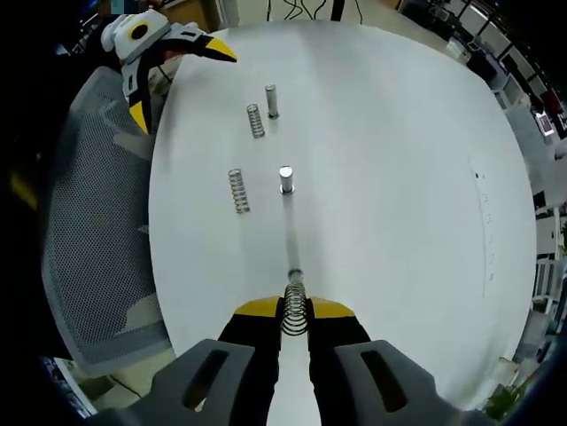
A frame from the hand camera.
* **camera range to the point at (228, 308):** 0.200 m
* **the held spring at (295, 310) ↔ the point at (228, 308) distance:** 0.127 m
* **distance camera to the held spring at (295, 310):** 0.114 m
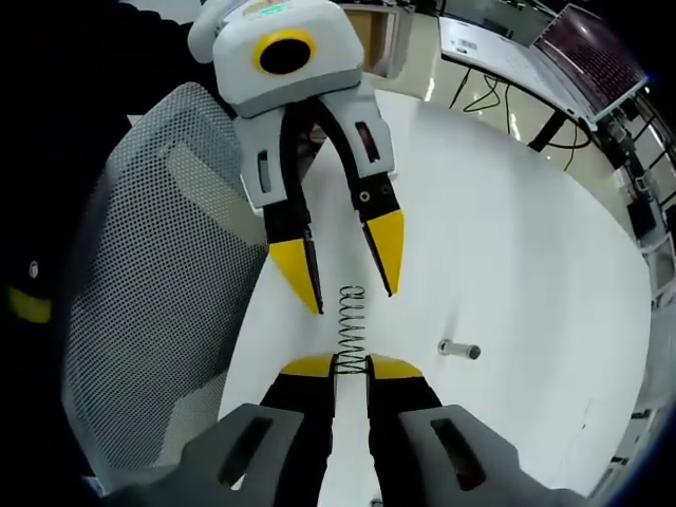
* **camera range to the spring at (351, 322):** 0.203 m
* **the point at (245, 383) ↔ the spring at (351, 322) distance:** 0.128 m
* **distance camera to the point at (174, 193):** 0.140 m
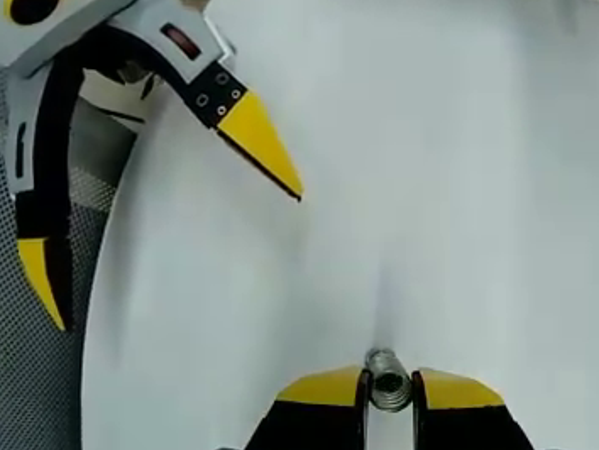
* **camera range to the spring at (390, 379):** 0.116 m
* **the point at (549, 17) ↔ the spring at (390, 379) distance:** 0.339 m
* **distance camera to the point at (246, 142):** 0.143 m
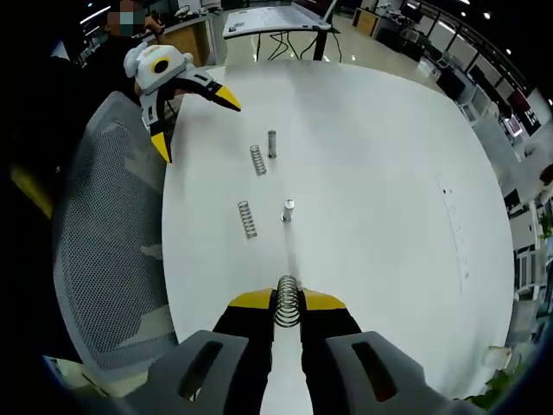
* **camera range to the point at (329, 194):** 0.284 m
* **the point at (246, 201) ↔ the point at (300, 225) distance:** 0.088 m
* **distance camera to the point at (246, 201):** 0.271 m
